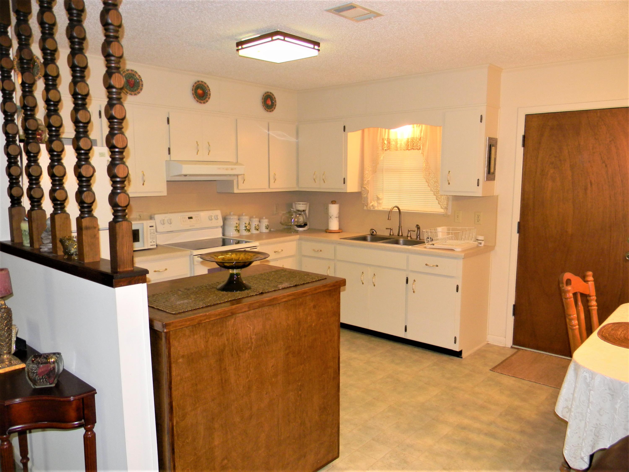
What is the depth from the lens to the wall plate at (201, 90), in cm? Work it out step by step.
Edge pixels: (201, 80), (201, 103)
Actual size across the line of sight ≈ 21.2 cm
Size in the image = 103 - 80 = 23 px
Focal length ≈ 510 px
Depth = focal length × actual size / size in the image = 510 × 21.2 / 23 = 470.1 cm
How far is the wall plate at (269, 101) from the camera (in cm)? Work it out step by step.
Edge pixels: (269, 91), (269, 112)
Actual size across the line of sight ≈ 21.7 cm
Size in the image = 112 - 91 = 21 px
Depth = focal length × actual size / size in the image = 510 × 21.7 / 21 = 527.0 cm
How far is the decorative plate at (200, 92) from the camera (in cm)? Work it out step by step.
Edge pixels: (201, 80), (201, 103)
Actual size across the line of sight ≈ 21.2 cm
Size in the image = 103 - 80 = 23 px
Depth = focal length × actual size / size in the image = 510 × 21.2 / 23 = 470.1 cm
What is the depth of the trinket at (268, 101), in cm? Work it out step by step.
Edge pixels: (268, 91), (268, 112)
Actual size across the line of sight ≈ 21.8 cm
Size in the image = 112 - 91 = 21 px
Depth = focal length × actual size / size in the image = 510 × 21.8 / 21 = 529.4 cm
